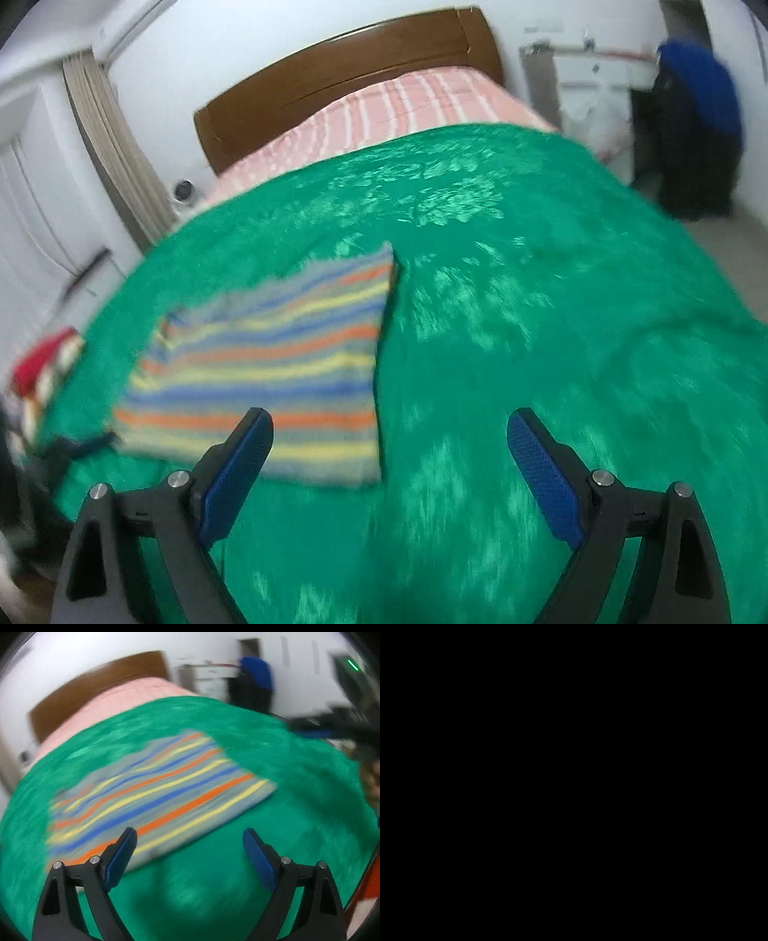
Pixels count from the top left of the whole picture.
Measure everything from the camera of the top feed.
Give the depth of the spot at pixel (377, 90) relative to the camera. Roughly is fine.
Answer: 1255 mm
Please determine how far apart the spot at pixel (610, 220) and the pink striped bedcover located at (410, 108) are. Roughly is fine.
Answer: 1166 mm
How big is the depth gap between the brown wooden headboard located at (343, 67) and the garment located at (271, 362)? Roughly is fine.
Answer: 1043 mm
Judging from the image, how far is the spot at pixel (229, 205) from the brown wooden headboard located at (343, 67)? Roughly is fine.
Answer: 1058 mm
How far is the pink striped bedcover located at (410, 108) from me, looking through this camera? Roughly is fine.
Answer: 1163 mm
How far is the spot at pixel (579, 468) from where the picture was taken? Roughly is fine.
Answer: 69 mm
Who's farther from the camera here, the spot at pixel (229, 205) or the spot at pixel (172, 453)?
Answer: The spot at pixel (229, 205)
